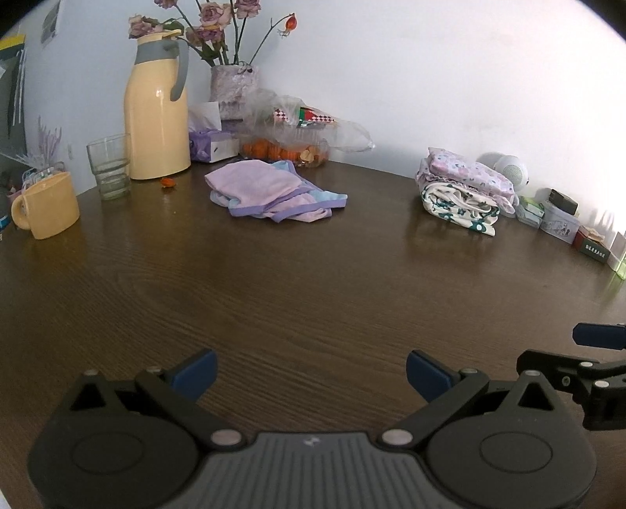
Operator: So how far away from us is the tall yellow thermos jug at (157, 114) in this picture?
Robot: 43.4 cm
Operator: What's the distance to the point at (259, 292) from the camera position?
Robot: 25.6 cm
Operator: please estimate depth for the point at (134, 337)
Robot: 19.8 cm
Operator: what is distance of the point at (135, 202) to the camera
Robot: 41.0 cm
